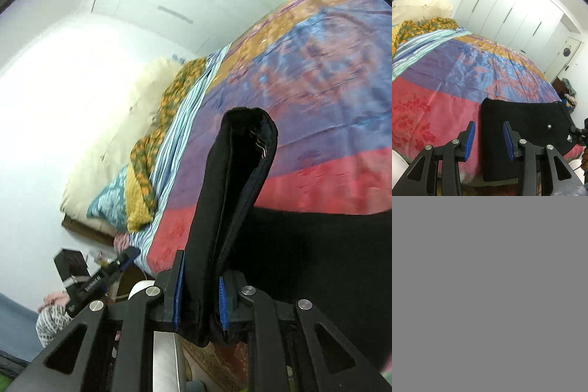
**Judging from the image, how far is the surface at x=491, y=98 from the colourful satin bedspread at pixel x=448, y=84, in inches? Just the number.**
7.4

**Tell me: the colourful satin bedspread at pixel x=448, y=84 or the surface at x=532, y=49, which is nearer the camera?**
colourful satin bedspread at pixel x=448, y=84

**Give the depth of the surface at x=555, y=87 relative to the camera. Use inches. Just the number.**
72.0

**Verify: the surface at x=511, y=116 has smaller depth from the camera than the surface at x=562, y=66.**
yes

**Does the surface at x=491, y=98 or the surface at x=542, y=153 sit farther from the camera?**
surface at x=491, y=98

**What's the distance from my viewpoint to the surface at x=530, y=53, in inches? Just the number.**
84.9

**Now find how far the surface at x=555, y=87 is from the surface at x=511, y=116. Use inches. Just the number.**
86.1

